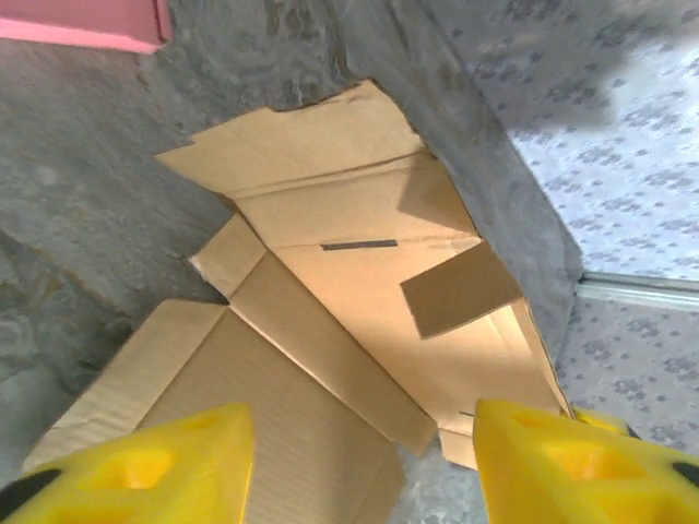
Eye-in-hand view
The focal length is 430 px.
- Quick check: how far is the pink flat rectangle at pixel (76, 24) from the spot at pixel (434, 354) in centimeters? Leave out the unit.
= 31.8
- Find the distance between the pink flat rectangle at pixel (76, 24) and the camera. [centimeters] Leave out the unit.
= 22.0
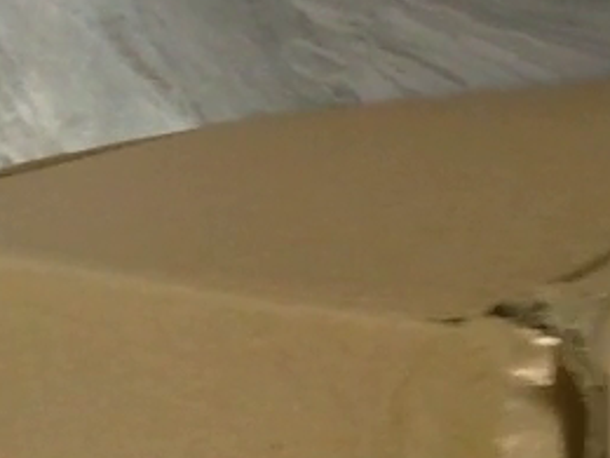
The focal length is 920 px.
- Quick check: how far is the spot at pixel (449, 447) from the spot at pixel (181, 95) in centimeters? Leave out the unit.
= 35.6
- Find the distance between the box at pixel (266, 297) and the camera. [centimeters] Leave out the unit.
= 11.0
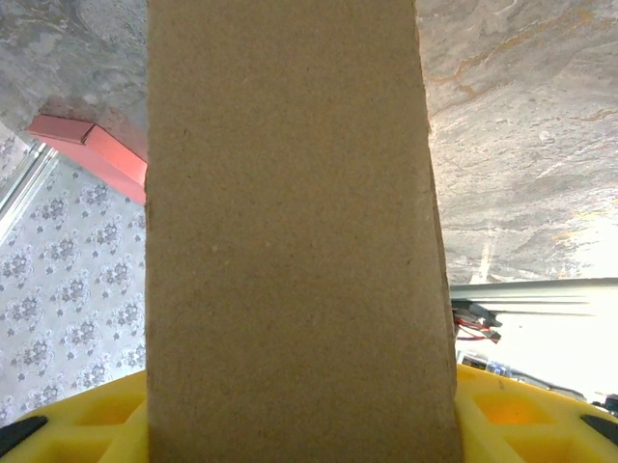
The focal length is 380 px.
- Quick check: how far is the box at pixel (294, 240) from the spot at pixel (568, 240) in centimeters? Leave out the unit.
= 26.1
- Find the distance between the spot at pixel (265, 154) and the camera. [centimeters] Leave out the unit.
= 6.6
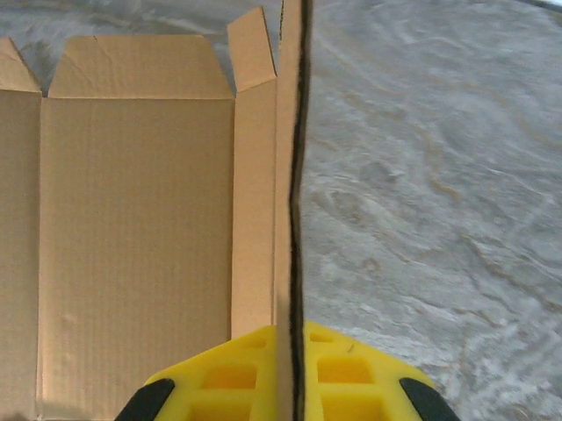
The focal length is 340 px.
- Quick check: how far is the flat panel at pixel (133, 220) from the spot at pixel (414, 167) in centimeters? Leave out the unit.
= 23.9
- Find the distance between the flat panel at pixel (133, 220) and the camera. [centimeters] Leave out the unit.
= 27.2
